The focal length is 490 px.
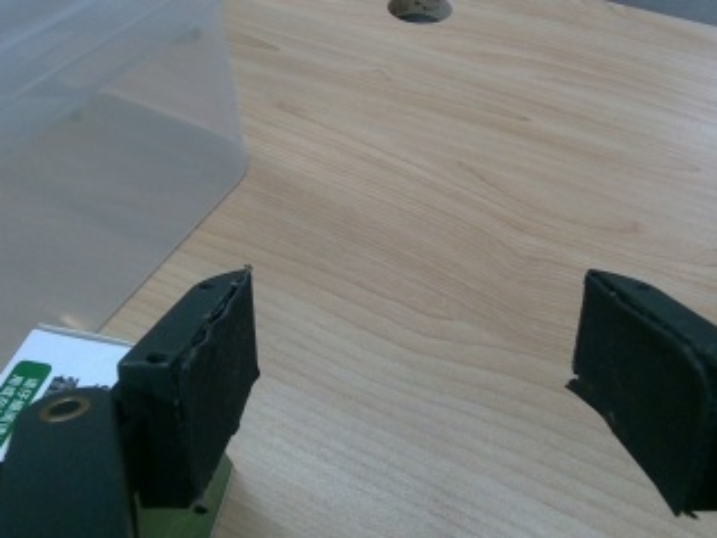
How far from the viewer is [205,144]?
0.22 meters

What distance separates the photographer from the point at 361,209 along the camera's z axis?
24.8 cm

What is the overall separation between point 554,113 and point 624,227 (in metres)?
0.09

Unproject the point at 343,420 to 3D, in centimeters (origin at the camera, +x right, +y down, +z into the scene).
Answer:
(-0.5, 5.7, 18.4)

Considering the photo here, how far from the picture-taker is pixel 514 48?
341mm

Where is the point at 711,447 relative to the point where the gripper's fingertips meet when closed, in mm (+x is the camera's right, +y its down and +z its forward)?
(37, 16, -46)

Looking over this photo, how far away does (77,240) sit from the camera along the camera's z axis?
0.18 m

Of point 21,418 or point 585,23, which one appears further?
point 585,23

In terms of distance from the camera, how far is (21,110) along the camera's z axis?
0.452ft

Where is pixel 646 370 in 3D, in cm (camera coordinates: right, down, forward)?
(4.7, 1.7, 7.8)

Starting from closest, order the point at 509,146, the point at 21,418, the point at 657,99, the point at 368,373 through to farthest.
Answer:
the point at 21,418 → the point at 368,373 → the point at 509,146 → the point at 657,99

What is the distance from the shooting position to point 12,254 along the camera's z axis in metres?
0.16

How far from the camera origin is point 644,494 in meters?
0.17

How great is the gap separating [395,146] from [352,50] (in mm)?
104

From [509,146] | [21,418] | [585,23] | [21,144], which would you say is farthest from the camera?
[585,23]

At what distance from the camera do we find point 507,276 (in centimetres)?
22.3

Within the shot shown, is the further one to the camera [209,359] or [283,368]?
[283,368]

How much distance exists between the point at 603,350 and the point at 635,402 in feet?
0.04

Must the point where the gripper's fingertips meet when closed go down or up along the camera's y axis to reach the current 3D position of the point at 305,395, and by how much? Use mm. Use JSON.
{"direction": "down", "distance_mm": 41}

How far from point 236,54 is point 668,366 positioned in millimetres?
333

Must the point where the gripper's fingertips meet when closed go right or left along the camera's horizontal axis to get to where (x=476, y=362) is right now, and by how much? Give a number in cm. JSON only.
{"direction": "right", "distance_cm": 3.6}

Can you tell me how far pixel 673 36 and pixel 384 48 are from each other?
217 millimetres

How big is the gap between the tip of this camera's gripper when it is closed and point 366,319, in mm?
99

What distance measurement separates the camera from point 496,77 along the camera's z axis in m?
0.32

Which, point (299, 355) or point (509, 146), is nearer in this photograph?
point (299, 355)

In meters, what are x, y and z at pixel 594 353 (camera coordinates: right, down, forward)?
(0.046, 0.017, 0.094)

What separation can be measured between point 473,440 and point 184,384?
0.14 m
